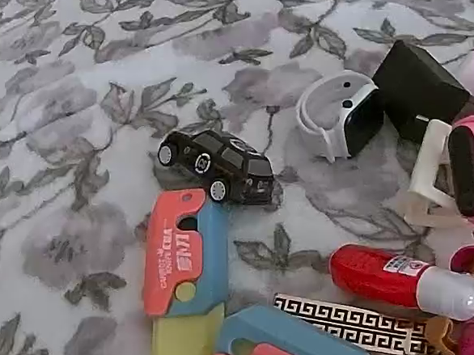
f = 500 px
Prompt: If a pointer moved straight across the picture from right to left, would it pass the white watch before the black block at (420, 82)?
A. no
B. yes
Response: A. no

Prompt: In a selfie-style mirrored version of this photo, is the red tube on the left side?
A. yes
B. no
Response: A. yes

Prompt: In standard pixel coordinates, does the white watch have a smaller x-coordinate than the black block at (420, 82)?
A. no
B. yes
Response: B. yes

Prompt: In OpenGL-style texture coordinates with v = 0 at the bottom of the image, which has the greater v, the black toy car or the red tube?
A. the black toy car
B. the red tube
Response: A. the black toy car

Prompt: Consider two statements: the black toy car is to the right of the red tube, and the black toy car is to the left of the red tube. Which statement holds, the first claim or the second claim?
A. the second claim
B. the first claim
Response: A. the second claim

